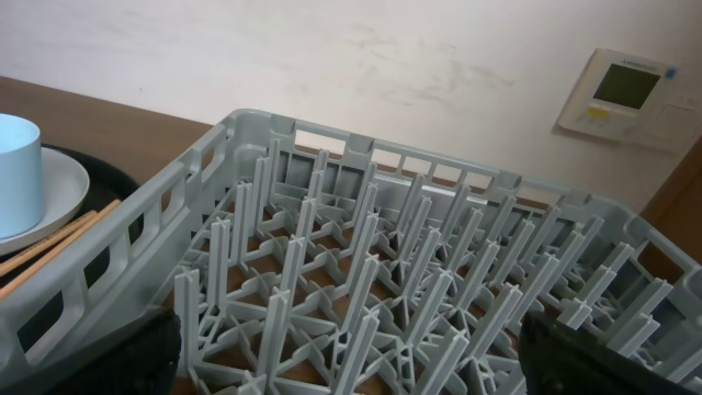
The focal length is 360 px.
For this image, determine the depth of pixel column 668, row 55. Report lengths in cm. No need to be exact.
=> 54
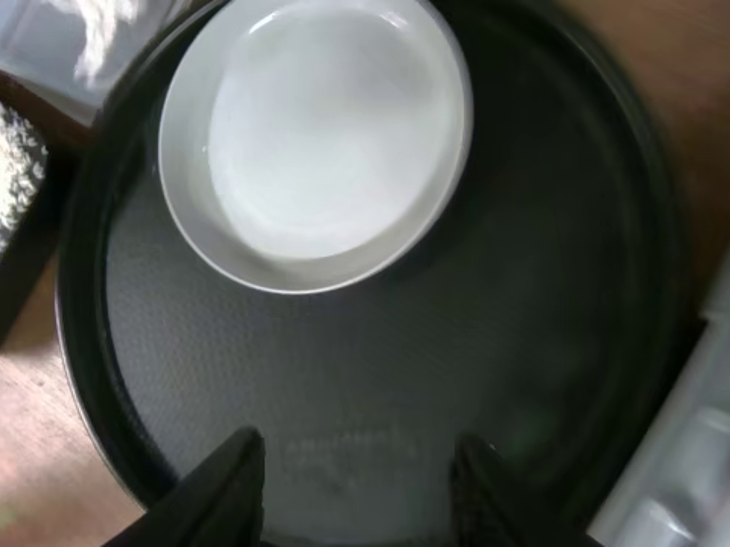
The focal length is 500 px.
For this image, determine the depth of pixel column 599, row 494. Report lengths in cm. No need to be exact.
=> 22
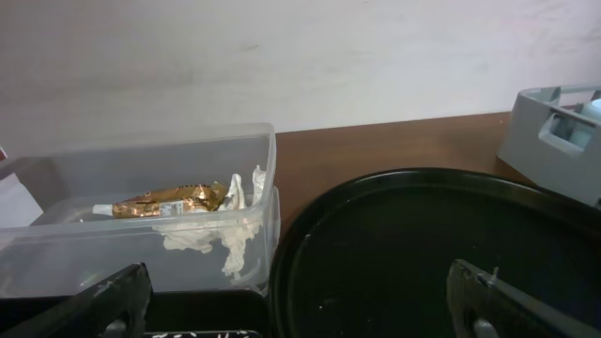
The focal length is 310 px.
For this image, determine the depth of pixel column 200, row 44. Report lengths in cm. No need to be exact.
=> 54
